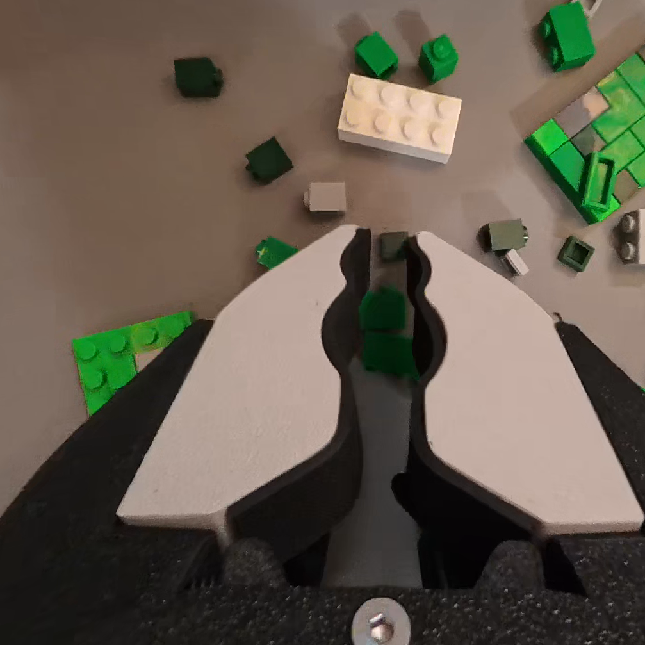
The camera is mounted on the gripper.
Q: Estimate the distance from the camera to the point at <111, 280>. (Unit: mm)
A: 154 millimeters.
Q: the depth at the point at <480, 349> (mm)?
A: 87 millimeters.
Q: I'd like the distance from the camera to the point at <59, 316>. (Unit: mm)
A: 155 millimeters.
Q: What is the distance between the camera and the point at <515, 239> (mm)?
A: 137 millimeters.
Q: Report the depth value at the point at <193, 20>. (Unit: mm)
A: 148 millimeters.
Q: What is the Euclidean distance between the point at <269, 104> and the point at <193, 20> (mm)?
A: 33 millimeters.
